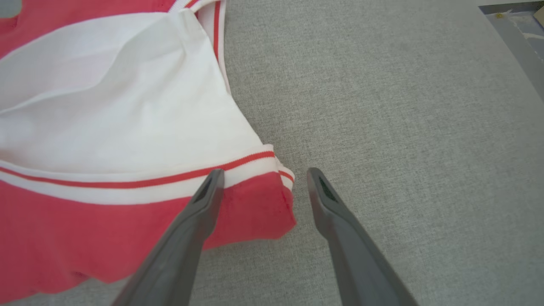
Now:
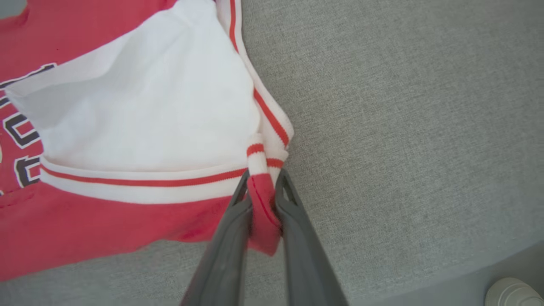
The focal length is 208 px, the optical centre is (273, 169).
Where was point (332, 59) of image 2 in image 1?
[358, 189]
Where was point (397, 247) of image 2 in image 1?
out of view
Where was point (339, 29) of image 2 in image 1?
[368, 156]
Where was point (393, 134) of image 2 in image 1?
[413, 279]
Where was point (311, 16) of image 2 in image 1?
[340, 136]
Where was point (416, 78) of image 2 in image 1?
[439, 220]
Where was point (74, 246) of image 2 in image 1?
out of view
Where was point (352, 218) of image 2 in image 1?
out of view
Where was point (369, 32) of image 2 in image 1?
[397, 162]
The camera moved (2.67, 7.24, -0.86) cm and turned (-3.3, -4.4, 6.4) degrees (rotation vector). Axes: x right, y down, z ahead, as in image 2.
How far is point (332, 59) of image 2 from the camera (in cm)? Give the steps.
In image 1: (358, 189)
Lens distortion: small
With the camera's turn undone = (358, 189) rotated by (3.3, 4.4, -6.4) degrees = (378, 167)
Shift in y = 167 - 59 = 108 px
Pixels from centre = 167 - 169 = -2 px
Depth = (focal length * move down - pixels from centre * move ahead) / shift = (208 * 7.24 - (-2) * (-0.86)) / 108 = (1505.92 - 1.72) / 108 = 1504.2 / 108 = 13.9 cm
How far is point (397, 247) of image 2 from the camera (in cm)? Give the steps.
In image 1: out of view, so can't triangulate
Estimated depth ≈ 12.6 cm
